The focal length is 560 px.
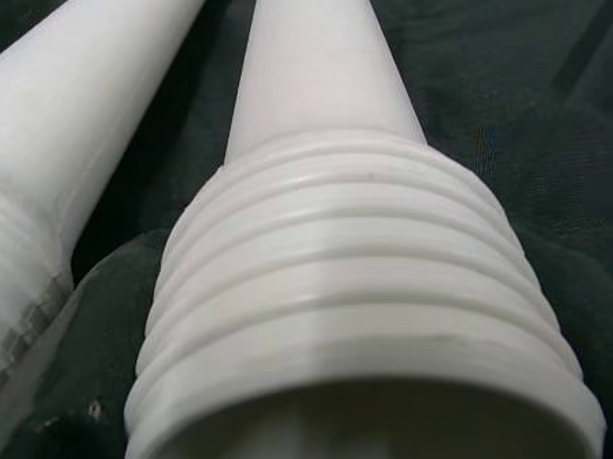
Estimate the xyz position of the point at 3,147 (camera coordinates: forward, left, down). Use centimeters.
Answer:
(8.4, 4.8, -1.3)

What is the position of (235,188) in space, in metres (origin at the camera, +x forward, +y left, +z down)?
(0.064, 0.008, -0.005)

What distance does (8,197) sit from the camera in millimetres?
77

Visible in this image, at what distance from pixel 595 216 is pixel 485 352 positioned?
8.2 centimetres

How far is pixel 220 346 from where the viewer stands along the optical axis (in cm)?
5.7

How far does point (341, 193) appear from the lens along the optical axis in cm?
6.1

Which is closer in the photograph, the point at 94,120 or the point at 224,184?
the point at 224,184

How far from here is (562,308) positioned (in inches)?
2.61

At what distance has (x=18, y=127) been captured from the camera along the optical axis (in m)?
0.089

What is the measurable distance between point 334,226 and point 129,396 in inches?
1.09

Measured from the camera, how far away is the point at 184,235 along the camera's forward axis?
0.065m

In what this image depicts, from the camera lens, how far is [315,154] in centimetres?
6.3

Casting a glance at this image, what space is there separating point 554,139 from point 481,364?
102mm

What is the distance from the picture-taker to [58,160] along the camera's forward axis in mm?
91

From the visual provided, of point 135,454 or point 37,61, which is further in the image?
point 37,61

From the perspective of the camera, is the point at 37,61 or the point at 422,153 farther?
the point at 37,61
